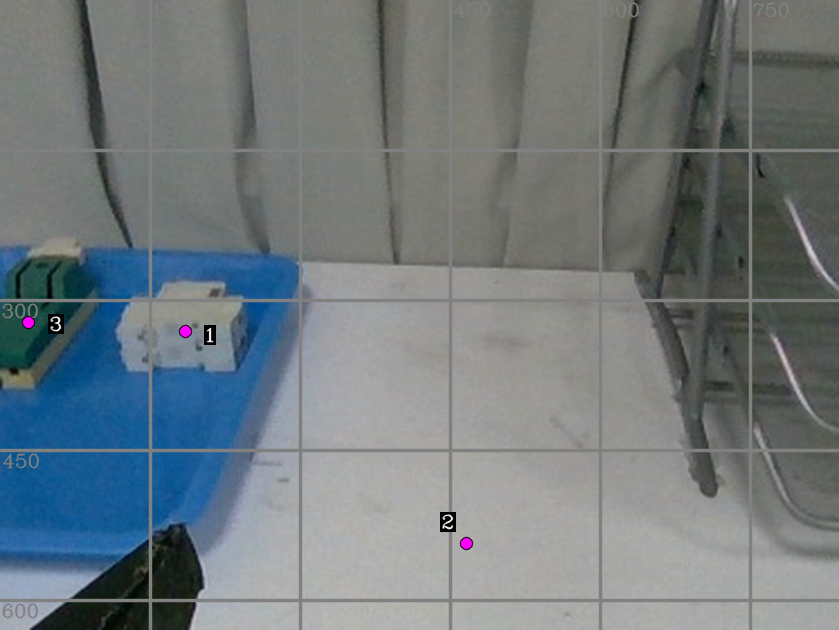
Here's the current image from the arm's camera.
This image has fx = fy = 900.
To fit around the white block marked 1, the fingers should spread 8 centimetres.
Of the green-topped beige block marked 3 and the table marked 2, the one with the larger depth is the green-topped beige block.
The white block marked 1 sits 60 centimetres from the camera.
